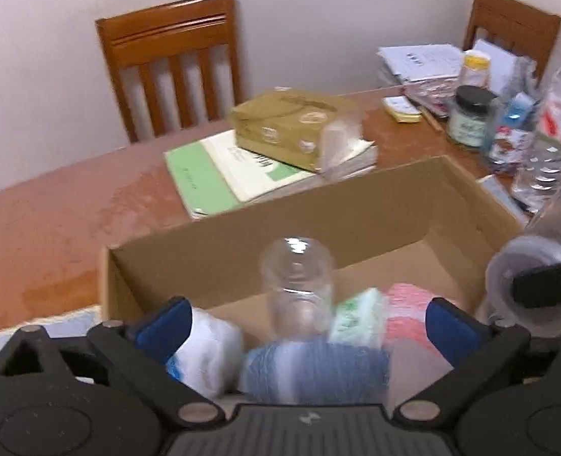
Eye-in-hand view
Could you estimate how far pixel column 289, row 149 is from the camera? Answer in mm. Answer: 418 millimeters
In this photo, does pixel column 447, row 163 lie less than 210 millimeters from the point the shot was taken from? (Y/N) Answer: N
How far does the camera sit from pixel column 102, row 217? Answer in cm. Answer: 43.6 centimeters
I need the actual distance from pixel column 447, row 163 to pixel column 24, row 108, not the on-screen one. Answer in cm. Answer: 114.0 centimeters
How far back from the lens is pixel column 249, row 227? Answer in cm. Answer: 27.9 centimeters
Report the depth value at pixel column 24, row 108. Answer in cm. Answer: 89.6 centimeters
